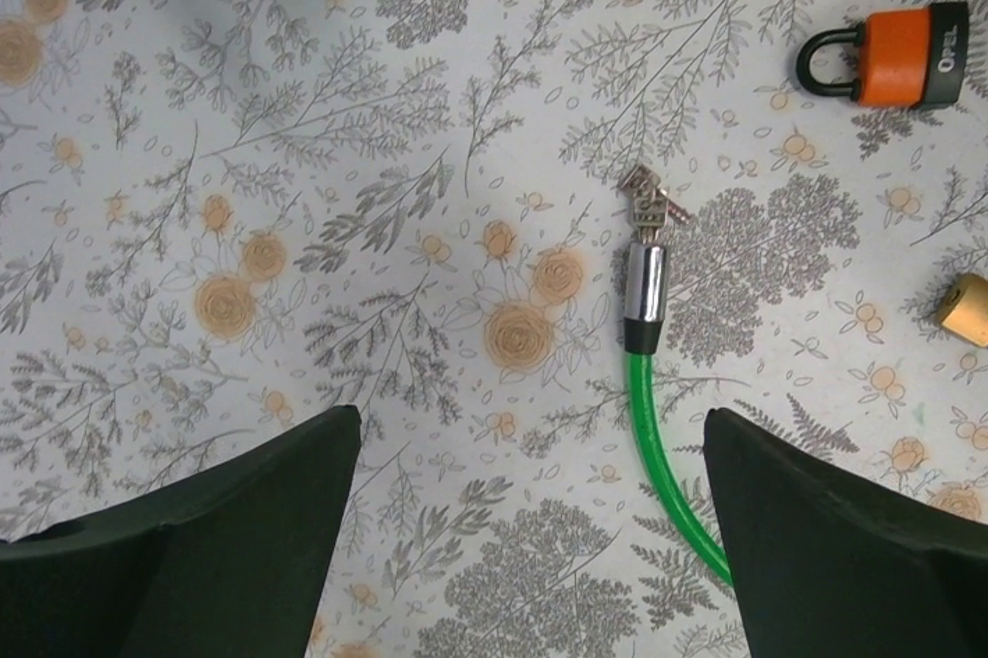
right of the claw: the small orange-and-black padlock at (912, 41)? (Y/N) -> Y
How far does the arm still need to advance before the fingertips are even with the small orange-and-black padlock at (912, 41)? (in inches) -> The small orange-and-black padlock at (912, 41) is 8.0in ahead.
